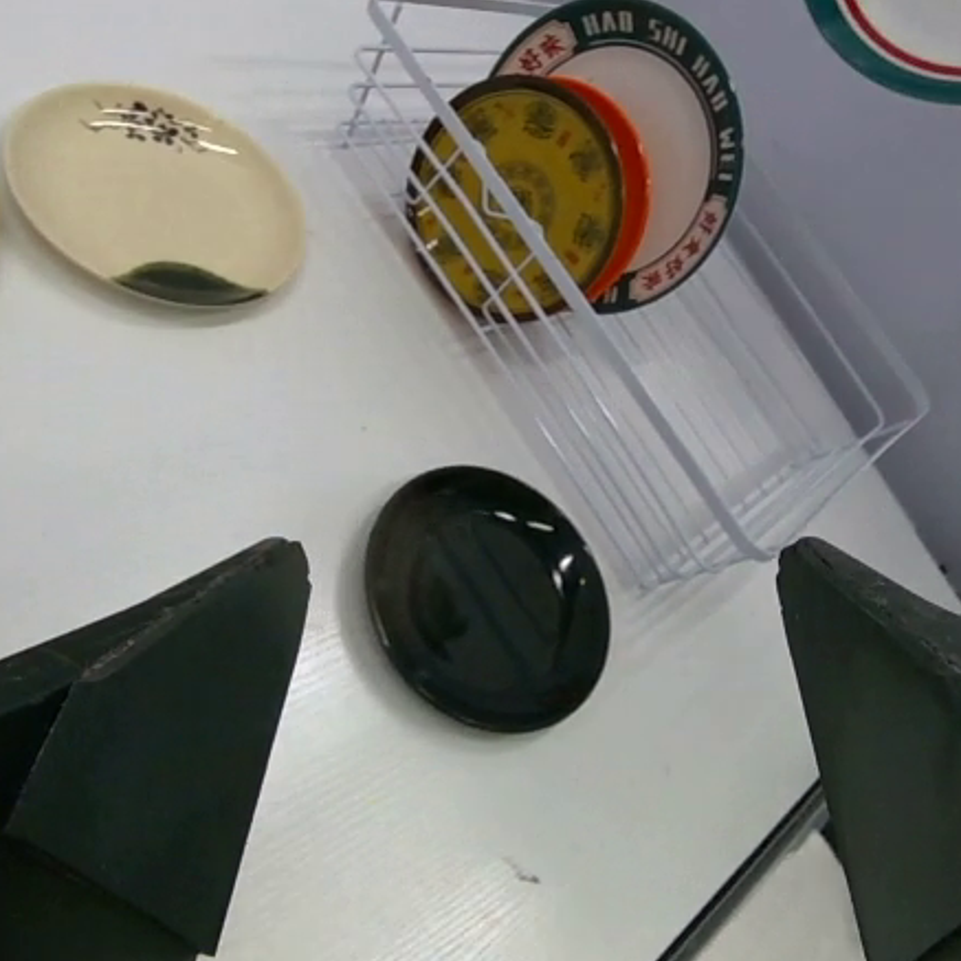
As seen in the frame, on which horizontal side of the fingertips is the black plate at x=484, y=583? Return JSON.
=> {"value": "left"}
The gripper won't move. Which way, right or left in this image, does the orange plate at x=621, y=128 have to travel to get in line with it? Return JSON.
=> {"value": "left"}
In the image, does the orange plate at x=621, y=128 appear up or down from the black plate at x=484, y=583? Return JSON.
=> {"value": "up"}
